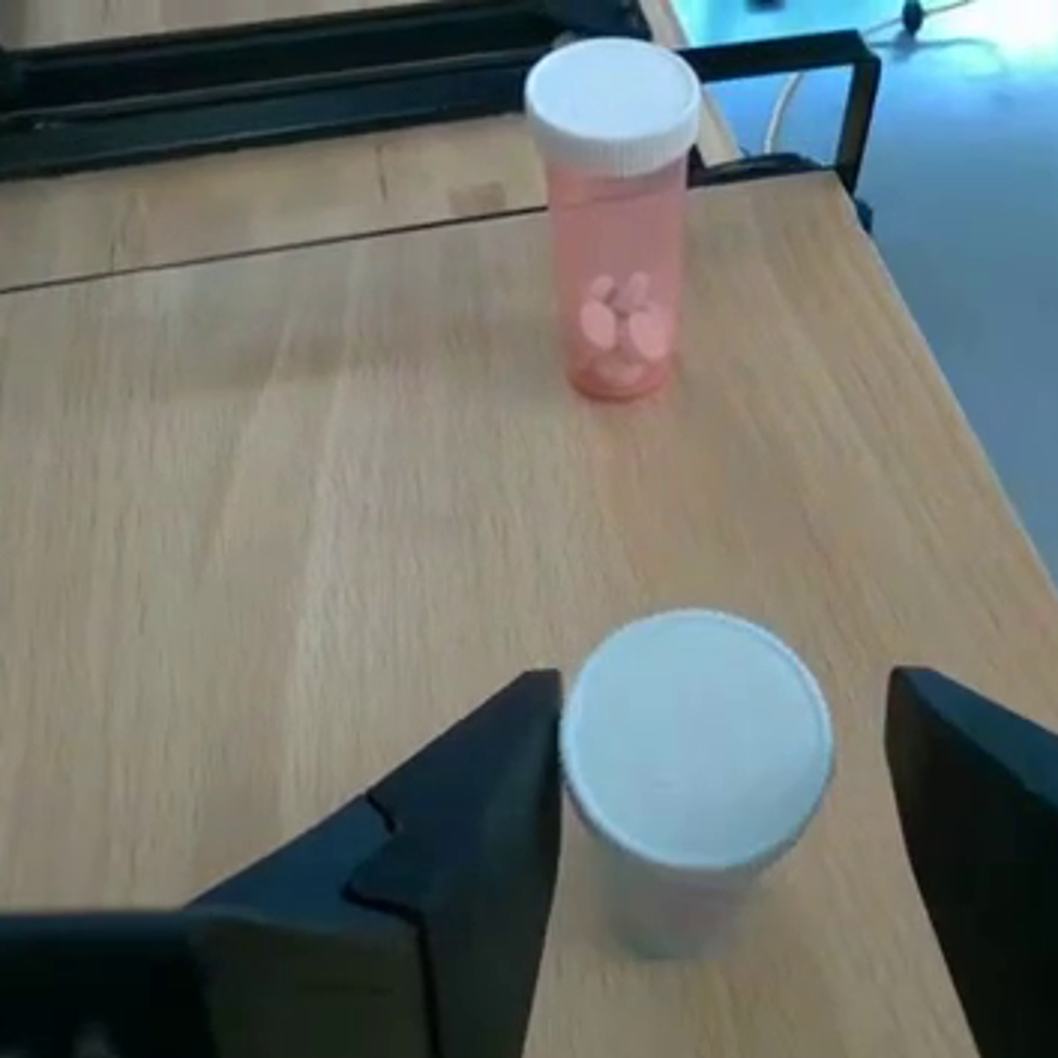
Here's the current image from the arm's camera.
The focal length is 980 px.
In the OpenGL convention, where the camera looks down the negative z axis, which object has a z value nearer to zero, the red bottle at column 615, row 217 or the white-capped bottle at column 696, row 768?
the white-capped bottle
If you had to point to where the white-capped bottle at column 696, row 768 isn't, would you point right or left of centre?
left
If you index the photo as a matrix with rows counted from the top, does the white-capped bottle at column 696, row 768 sit in an earlier row than the red bottle at column 615, row 217?
no
